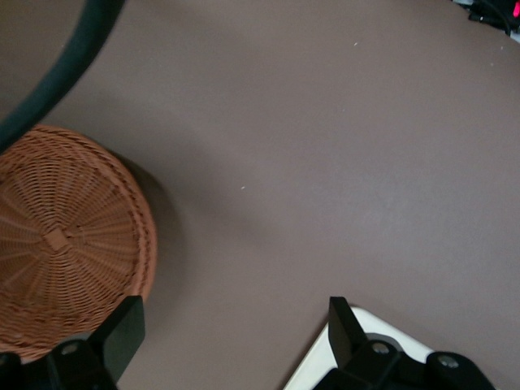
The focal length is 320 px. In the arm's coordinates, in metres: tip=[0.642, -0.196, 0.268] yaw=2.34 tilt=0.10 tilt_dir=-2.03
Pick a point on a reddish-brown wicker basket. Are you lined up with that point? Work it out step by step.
Reddish-brown wicker basket: pixel (66, 244)
Going straight down, the gripper lands at: (258, 223)
Error right in the image ~ -0.260 m
Error up in the image ~ -0.023 m
Image right, in the arm's axes = (cos(yaw), sin(yaw)) = (cos(2.34), sin(2.34)) = (-0.696, 0.718)
Image up, in the arm's axes = (-sin(yaw), cos(yaw)) = (-0.718, -0.696)
Move = error right * image right + error up * image up = -0.260 * (-0.696, 0.718) + (-0.023) * (-0.718, -0.696) = (0.197, -0.171) m
Goal = tip + move = (0.642, -0.196) + (0.197, -0.171) = (0.839, -0.367) m
Length of the move = sqrt(0.197**2 + (-0.171)**2) = 0.261 m
Lined up (within 0.02 m)? 0.261 >= 0.02, so no
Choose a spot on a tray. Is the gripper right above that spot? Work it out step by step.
Tray: pixel (398, 335)
Going straight down, the gripper lands at: (258, 223)
Error right in the image ~ 0.190 m
Error up in the image ~ -0.157 m
Image right, in the arm's axes = (cos(yaw), sin(yaw)) = (cos(2.34), sin(2.34)) = (-0.696, 0.718)
Image up, in the arm's axes = (-sin(yaw), cos(yaw)) = (-0.718, -0.696)
Move = error right * image right + error up * image up = 0.190 * (-0.696, 0.718) + (-0.157) * (-0.718, -0.696) = (-0.020, 0.246) m
Goal = tip + move = (0.642, -0.196) + (-0.020, 0.246) = (0.622, 0.050) m
Length of the move = sqrt((-0.020)**2 + 0.246**2) = 0.247 m
Lined up (within 0.02 m)? 0.247 >= 0.02, so no
